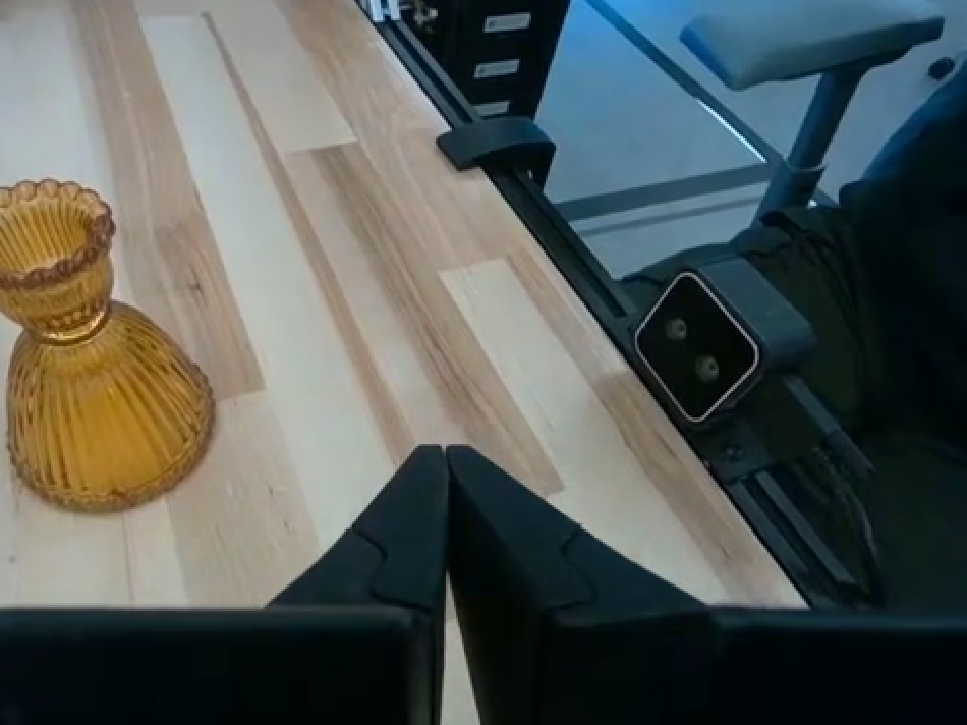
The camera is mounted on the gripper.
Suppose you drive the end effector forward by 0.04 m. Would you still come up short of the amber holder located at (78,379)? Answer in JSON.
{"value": true}
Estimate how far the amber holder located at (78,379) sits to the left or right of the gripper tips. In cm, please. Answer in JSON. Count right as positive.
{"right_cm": -10.6}
